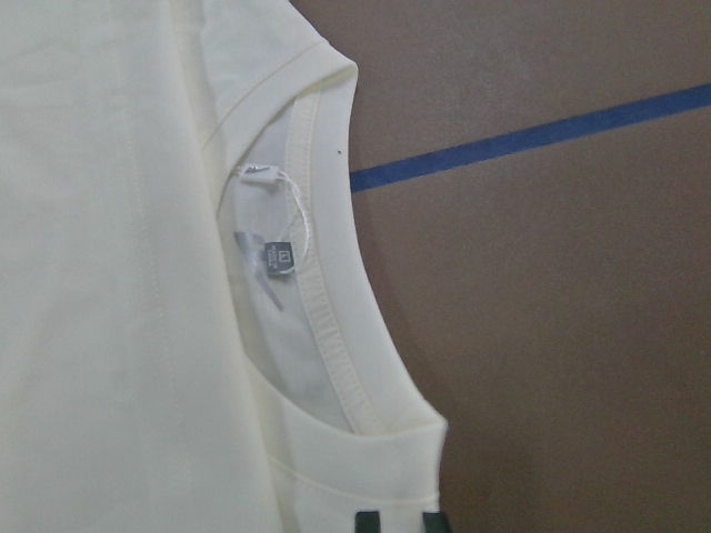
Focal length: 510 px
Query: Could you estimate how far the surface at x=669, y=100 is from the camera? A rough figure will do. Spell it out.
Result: Nine inches.
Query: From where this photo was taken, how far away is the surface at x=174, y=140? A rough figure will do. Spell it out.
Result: Nine inches.
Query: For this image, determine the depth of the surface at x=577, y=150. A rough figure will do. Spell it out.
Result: Eight inches.
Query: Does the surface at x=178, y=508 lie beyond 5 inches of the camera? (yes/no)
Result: Yes.
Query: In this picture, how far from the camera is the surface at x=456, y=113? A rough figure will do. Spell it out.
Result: Nine inches.
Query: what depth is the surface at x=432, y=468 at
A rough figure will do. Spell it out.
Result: Seven inches.
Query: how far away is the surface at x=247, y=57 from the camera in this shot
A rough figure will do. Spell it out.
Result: Ten inches.
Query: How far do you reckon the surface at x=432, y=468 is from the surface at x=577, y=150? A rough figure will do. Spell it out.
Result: Six inches.
